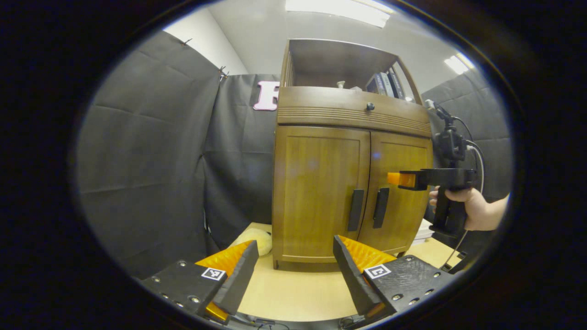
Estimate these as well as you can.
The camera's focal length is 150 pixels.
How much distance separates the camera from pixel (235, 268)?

Somewhere near 72mm.

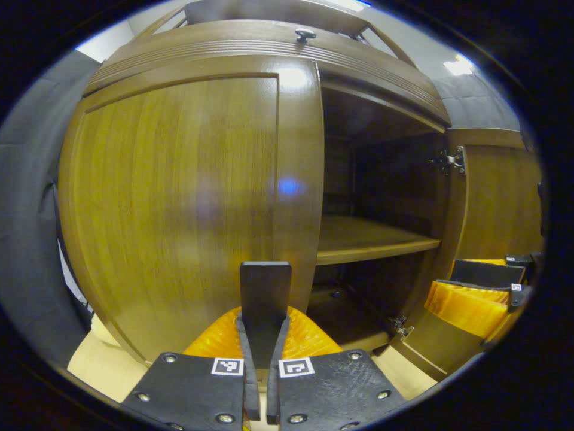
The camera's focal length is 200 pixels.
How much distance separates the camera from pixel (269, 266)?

Somewhere near 91mm.

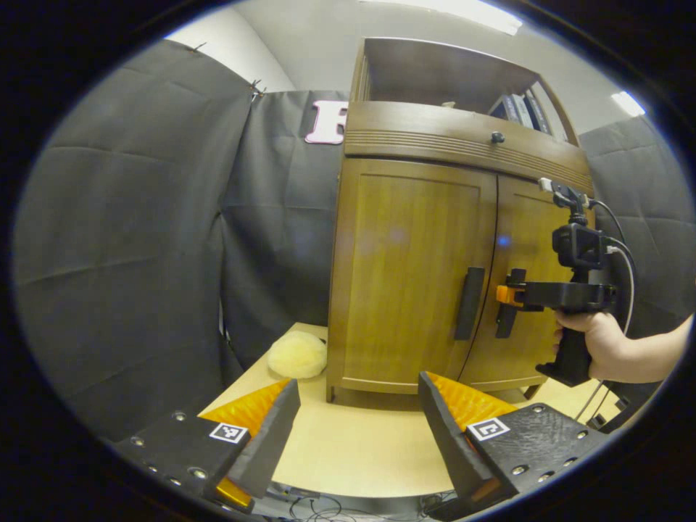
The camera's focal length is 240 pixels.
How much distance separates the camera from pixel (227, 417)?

Somewhere near 73mm.

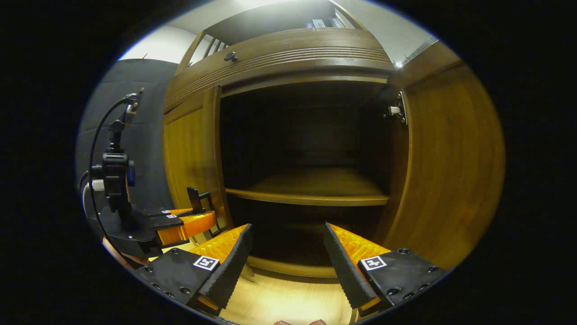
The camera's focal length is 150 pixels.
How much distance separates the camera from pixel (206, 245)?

Somewhere near 86mm.

